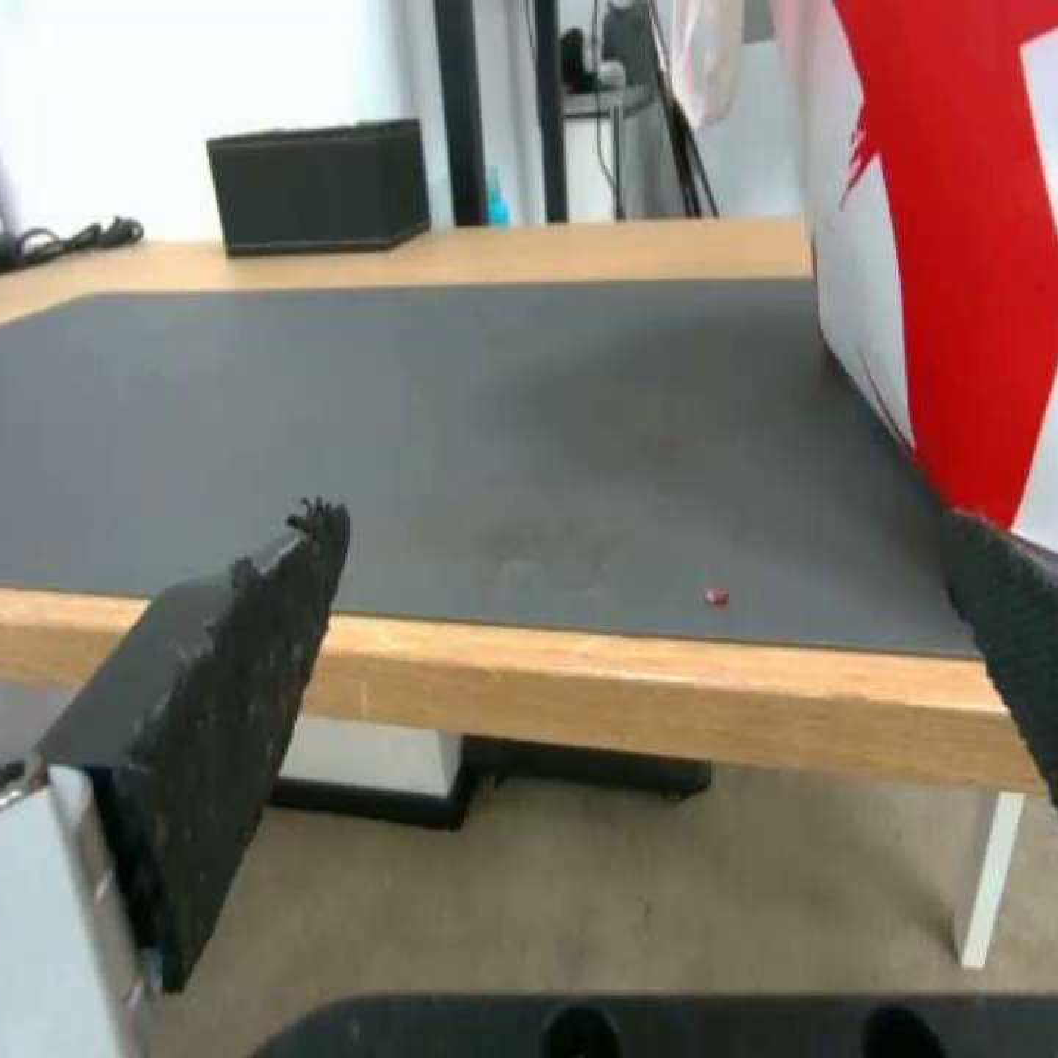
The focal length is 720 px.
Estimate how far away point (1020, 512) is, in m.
0.223
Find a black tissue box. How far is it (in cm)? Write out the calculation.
Pixel: (316, 188)
Edge pixels: (217, 199), (425, 181)
Apparent span = sqrt((425 - 217)^2 + (199 - 181)^2) = 209 px
Real span: about 22.9 cm
Depth = focal length * real span / apparent span = 720 * 22.9 / 209 = 78.9 cm
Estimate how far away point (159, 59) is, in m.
0.886
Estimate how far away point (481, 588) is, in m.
0.277
